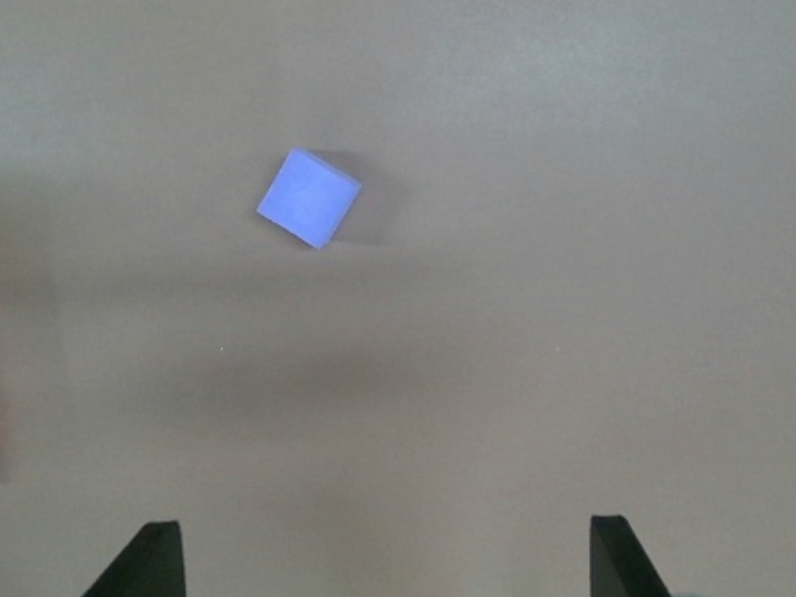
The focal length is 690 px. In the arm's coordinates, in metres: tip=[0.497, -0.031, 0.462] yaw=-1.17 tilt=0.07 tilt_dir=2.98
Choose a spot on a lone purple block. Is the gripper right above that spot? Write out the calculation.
Lone purple block: pixel (307, 196)
Spot straight below the gripper: (435, 255)
Gap right in the picture ≈ -0.100 m
Gap up in the picture ≈ 0.058 m
Picture right, in the arm's axes = (cos(yaw), sin(yaw)) = (cos(-1.17), sin(-1.17)) = (0.390, -0.921)
Picture up, in the arm's axes = (-sin(yaw), cos(yaw)) = (0.921, 0.390)
Move = gap right · picture right + gap up · picture up = -0.100 · (0.390, -0.921) + 0.058 · (0.921, 0.390) = (0.014, 0.115) m
New position = tip + move = (0.497, -0.031) + (0.014, 0.115) = (0.511, 0.084) m
Length of the move = √(0.014² + 0.115²) = 0.116 m
Lined up (within 0.02 m)? 0.116 ≥ 0.02, so no
